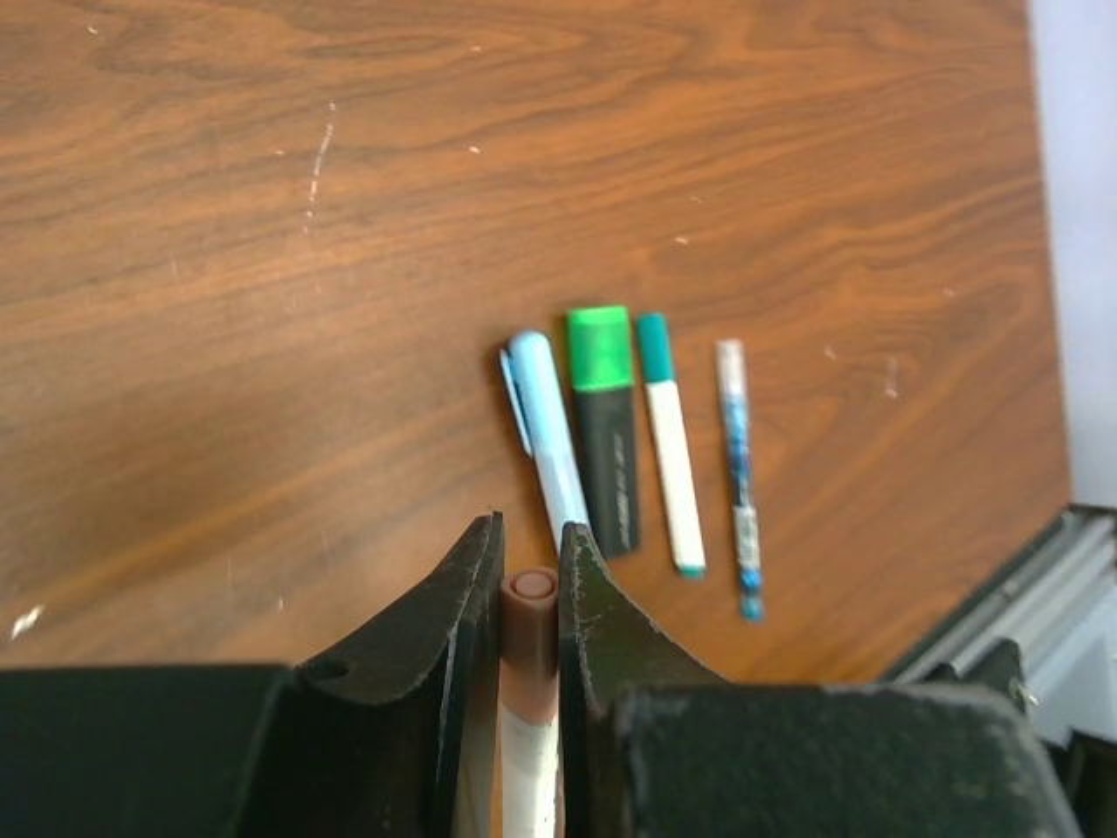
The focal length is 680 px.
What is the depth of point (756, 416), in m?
0.345
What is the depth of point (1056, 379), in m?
0.530
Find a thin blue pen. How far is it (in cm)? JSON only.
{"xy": [737, 473], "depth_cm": 33.2}
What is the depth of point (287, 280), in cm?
22.2
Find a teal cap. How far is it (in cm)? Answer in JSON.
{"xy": [655, 346], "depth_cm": 29.6}
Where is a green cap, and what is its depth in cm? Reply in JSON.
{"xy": [597, 346], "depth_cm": 27.0}
